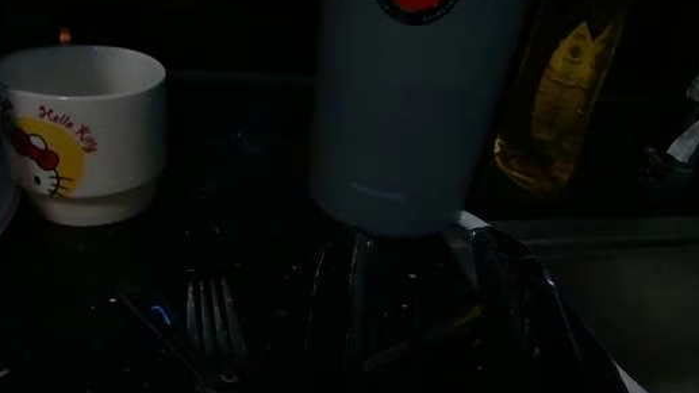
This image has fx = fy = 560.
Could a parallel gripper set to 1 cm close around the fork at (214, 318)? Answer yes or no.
No

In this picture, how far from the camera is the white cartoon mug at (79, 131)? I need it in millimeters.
In camera coordinates, the white cartoon mug at (79, 131) has a depth of 263 mm.

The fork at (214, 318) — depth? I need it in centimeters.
The fork at (214, 318) sits 24.9 cm from the camera.

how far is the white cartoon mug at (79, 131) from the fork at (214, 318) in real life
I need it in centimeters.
The straight-line distance between the fork at (214, 318) and the white cartoon mug at (79, 131) is 11.0 cm.

